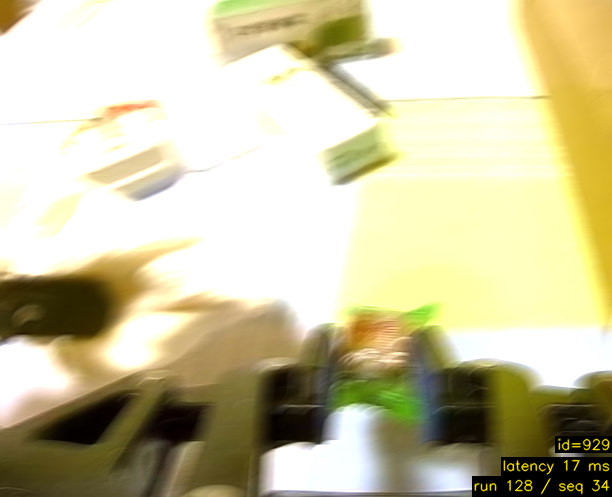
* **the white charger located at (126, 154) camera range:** 0.316 m
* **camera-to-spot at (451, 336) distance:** 0.222 m
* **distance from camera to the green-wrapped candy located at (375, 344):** 0.137 m
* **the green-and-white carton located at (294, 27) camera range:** 0.372 m
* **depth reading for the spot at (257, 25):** 0.370 m
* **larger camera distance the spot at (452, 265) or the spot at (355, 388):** The spot at (452, 265)
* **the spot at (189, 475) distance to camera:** 0.065 m
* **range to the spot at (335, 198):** 0.295 m
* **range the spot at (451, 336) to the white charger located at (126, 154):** 0.211 m
